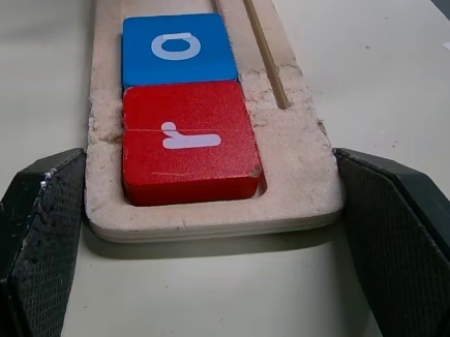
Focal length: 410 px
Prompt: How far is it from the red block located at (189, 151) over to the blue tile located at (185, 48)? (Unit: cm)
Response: 3.7 centimeters

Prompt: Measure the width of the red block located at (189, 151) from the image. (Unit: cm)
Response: 3.1 centimeters

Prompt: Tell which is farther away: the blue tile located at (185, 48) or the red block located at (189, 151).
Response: the blue tile

